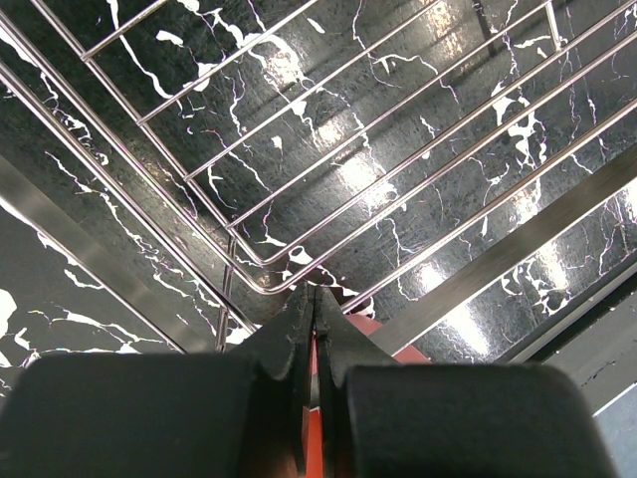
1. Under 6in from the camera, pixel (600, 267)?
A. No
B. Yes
A
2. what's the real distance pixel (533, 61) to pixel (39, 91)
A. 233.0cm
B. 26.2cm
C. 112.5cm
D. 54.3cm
B
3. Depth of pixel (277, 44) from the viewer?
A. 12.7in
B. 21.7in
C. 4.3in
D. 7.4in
D
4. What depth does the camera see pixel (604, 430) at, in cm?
3.0cm.
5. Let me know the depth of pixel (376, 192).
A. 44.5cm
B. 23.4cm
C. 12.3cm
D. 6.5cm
B
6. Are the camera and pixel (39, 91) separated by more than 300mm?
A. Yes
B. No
B
